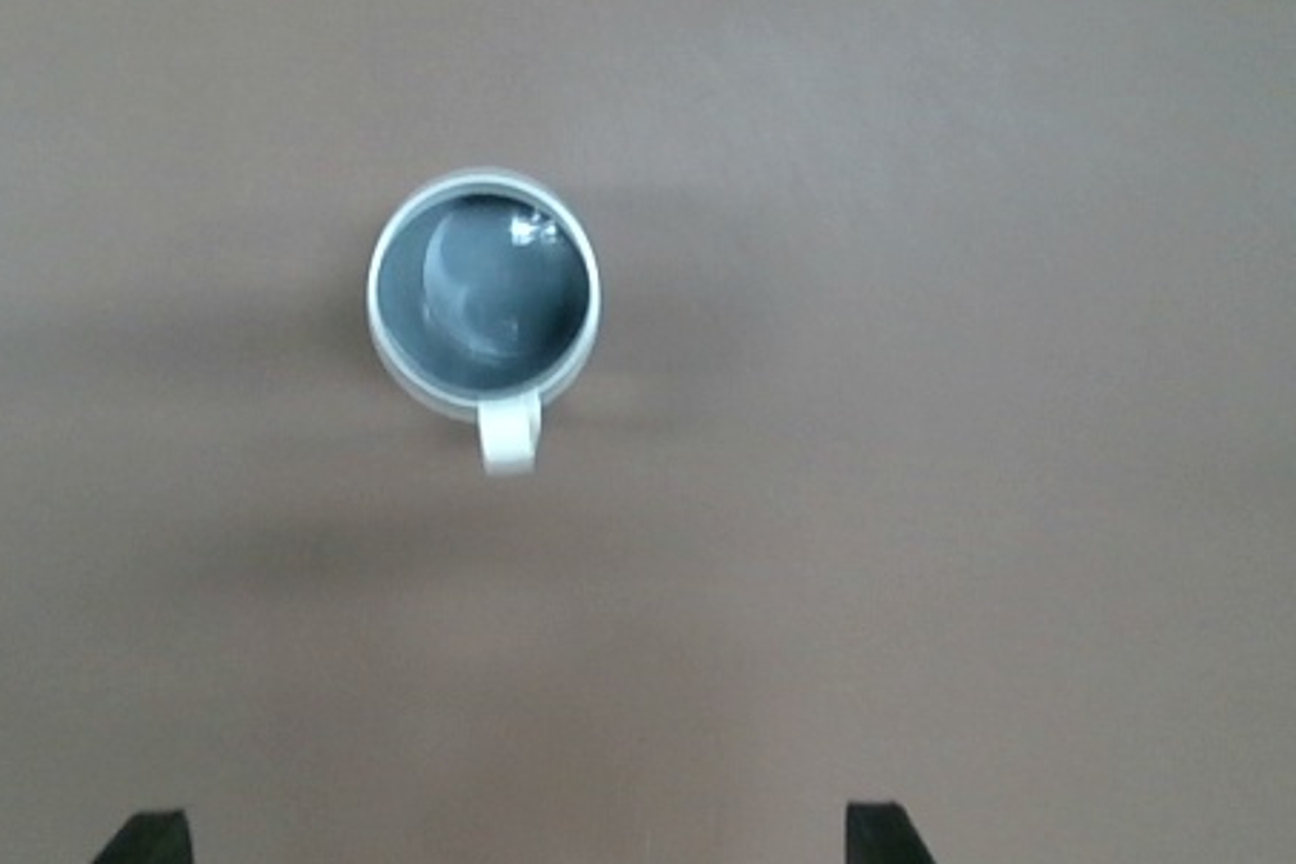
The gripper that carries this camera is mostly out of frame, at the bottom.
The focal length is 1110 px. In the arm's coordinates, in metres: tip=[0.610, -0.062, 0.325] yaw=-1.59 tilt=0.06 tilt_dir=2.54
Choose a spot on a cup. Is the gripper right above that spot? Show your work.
Cup: pixel (482, 296)
Where the gripper would land: (586, 432)
Gap right in the image ~ -0.043 m
Gap up in the image ~ 0.061 m
Image right, in the arm's axes = (cos(yaw), sin(yaw)) = (cos(-1.59), sin(-1.59)) = (-0.019, -1.000)
Image up, in the arm's axes = (-sin(yaw), cos(yaw)) = (1.000, -0.019)
Move = gap right * image right + gap up * image up = -0.043 * (-0.019, -1.000) + 0.061 * (1.000, -0.019) = (0.062, 0.042) m
Target = tip + move = (0.610, -0.062) + (0.062, 0.042) = (0.672, -0.020) m
Length of the move = sqrt(0.062**2 + 0.042**2) = 0.075 m
Lined up (within 0.02 m)? 0.075 >= 0.02, so no
